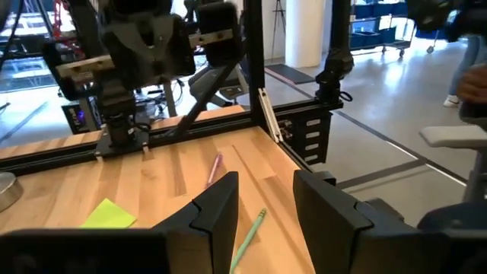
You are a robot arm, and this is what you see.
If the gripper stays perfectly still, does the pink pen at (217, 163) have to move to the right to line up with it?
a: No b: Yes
b

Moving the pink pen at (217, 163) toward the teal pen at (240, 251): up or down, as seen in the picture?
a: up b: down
b

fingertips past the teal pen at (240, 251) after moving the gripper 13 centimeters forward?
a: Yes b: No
b

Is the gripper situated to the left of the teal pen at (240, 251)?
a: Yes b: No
b

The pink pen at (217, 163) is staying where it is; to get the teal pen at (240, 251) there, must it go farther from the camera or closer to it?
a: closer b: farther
b

